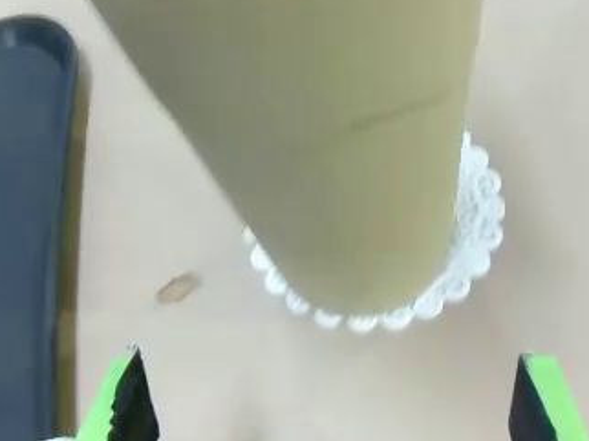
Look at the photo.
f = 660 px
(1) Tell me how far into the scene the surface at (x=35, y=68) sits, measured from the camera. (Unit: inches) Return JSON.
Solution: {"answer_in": 12.9}
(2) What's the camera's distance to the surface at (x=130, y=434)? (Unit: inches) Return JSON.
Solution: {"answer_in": 4.8}
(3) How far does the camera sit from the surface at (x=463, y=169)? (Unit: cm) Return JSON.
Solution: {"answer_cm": 24.7}
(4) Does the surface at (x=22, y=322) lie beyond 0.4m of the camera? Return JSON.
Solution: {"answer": false}
